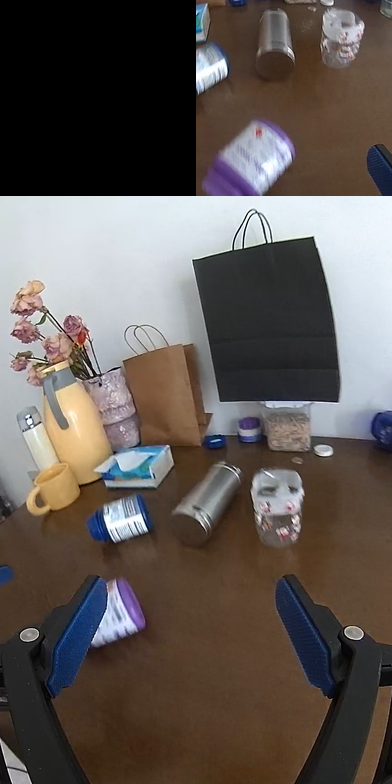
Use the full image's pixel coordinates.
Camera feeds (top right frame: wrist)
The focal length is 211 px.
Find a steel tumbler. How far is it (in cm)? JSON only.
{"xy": [276, 45], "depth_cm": 32.0}
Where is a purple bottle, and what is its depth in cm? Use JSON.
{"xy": [253, 163], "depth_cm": 18.9}
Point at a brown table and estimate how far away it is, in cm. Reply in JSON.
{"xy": [347, 112], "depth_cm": 30.2}
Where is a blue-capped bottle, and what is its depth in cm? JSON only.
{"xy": [201, 67], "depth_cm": 30.0}
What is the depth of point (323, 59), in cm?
38.1
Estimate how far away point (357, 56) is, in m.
0.398
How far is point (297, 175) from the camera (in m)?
0.238
